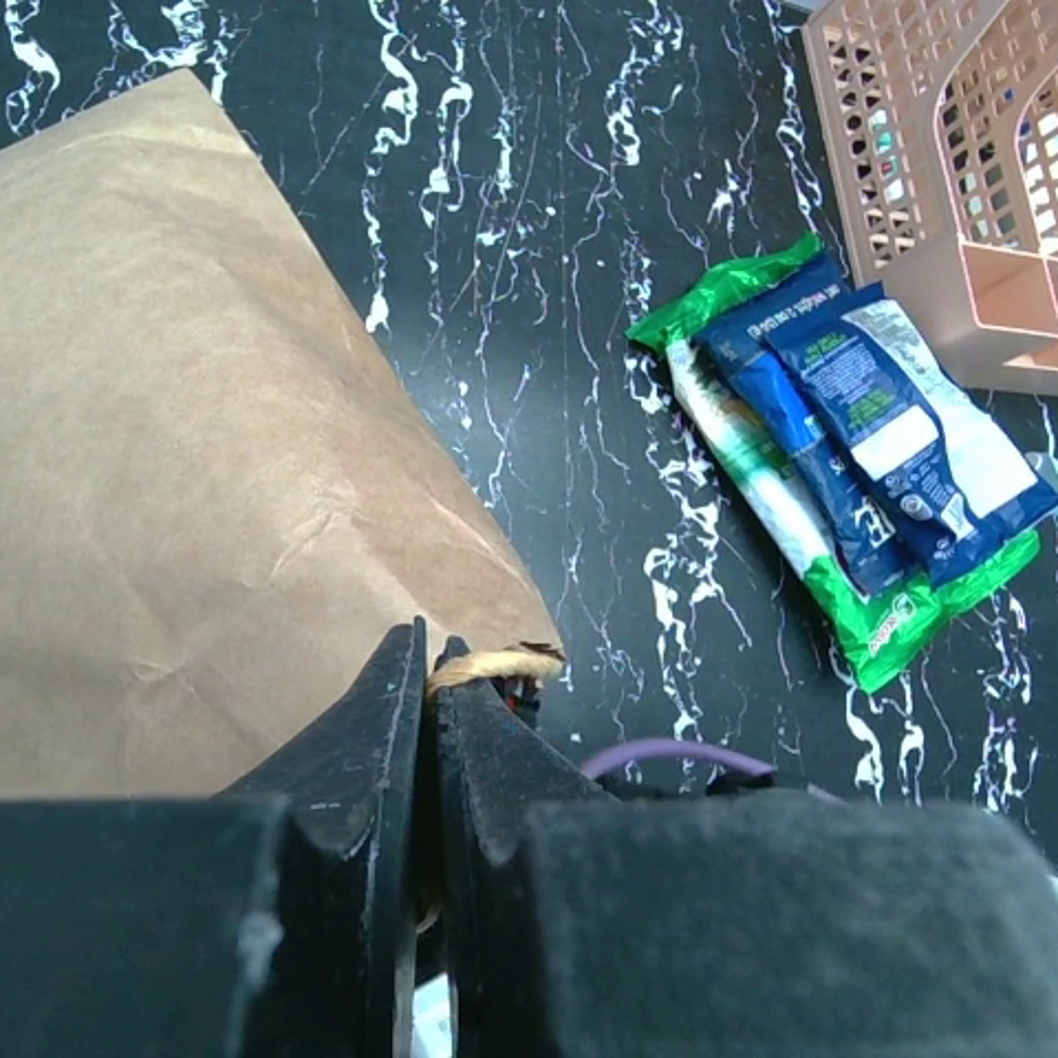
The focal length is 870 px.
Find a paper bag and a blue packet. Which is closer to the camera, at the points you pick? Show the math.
Paper bag: pixel (106, 494), depth ≈ 23.6 cm
Blue packet: pixel (953, 483), depth ≈ 55.2 cm
Comparison: 23.6 < 55.2
Closer: paper bag
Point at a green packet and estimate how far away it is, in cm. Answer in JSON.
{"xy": [884, 629], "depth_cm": 55.9}
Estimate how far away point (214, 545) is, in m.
0.221
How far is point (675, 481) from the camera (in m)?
0.563
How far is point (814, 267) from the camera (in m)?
0.598
